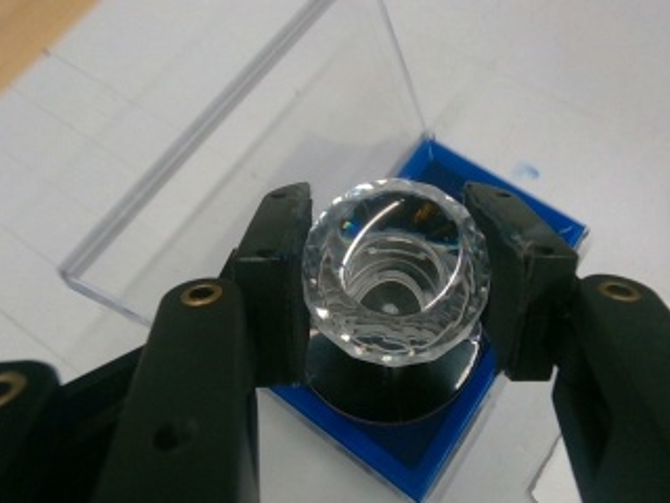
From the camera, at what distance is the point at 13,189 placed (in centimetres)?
24.4

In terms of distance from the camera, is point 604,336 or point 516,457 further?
point 516,457

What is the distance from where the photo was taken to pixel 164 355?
0.066 m

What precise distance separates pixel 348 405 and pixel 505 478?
10.9cm

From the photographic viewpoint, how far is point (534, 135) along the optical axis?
0.225 m

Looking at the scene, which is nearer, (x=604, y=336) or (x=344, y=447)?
(x=604, y=336)

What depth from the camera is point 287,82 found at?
250mm

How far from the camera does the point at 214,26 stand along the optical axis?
268 mm

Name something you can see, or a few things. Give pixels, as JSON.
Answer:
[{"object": "faceted clear crystal stamp", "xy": [396, 271]}]

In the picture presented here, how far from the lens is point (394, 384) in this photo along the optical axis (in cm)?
10.8

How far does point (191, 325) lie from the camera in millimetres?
72

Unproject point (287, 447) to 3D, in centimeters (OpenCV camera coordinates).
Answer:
(-1.9, 8.1, 18.9)

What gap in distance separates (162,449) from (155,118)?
23.2 cm

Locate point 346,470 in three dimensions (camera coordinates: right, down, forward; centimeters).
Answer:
(0.5, 8.9, 18.3)

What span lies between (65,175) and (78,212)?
0.080 ft

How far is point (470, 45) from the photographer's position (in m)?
0.247

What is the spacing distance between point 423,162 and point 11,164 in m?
0.215

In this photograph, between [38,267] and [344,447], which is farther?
[38,267]
